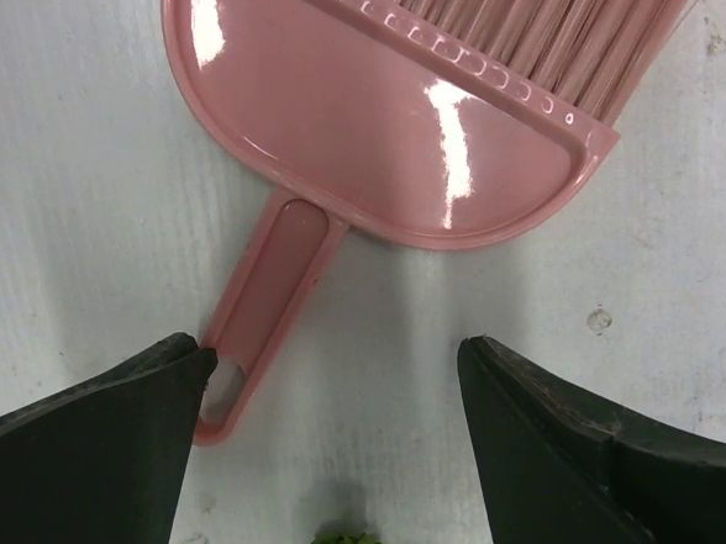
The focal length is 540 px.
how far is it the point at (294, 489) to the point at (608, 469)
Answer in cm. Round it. 12
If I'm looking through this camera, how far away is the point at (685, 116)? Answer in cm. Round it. 14
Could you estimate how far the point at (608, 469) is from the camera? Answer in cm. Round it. 7
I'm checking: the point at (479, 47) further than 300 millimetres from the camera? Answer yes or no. No
